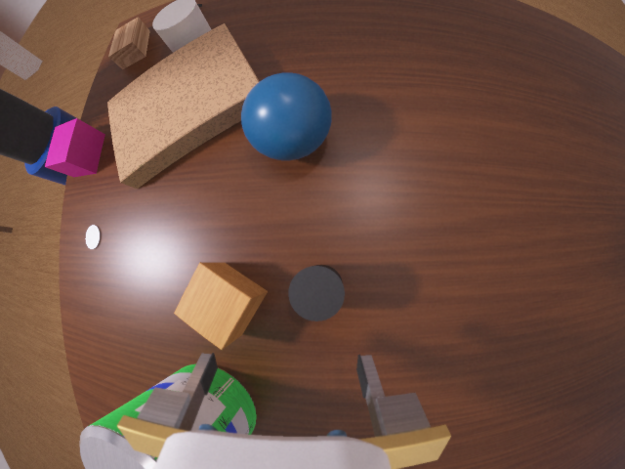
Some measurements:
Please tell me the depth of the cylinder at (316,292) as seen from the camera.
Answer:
0.135 meters.
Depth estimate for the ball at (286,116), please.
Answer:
Its depth is about 0.136 meters.
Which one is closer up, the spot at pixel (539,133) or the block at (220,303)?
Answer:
I'd say the block at (220,303).
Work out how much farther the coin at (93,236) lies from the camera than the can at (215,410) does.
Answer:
The gap is 0.069 meters.
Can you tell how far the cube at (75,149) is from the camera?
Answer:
Somewhere near 0.174 meters.
